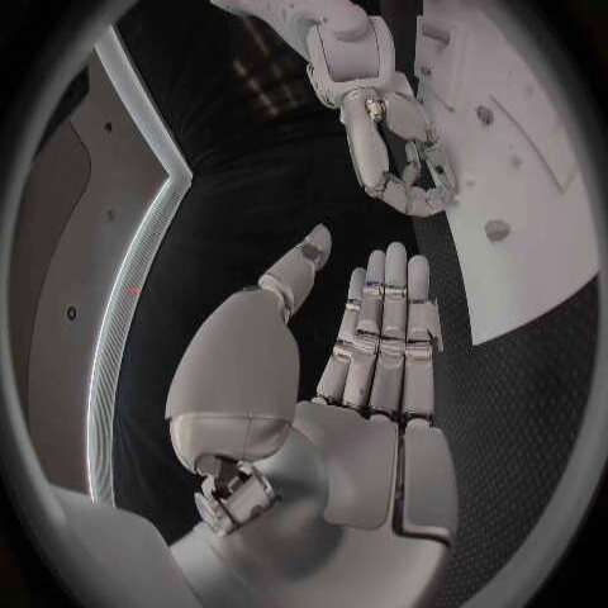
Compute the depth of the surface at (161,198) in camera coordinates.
42.3 inches.
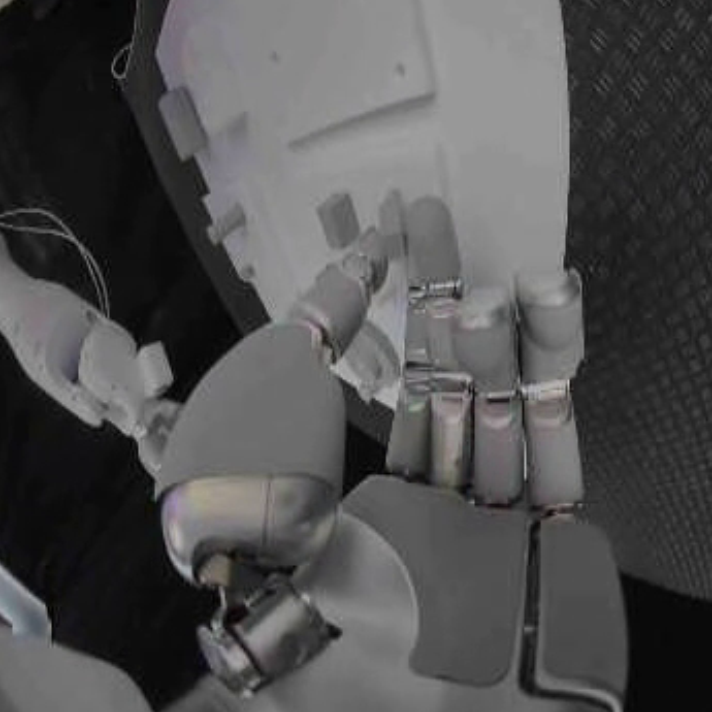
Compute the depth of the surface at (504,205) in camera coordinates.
3.8 inches.
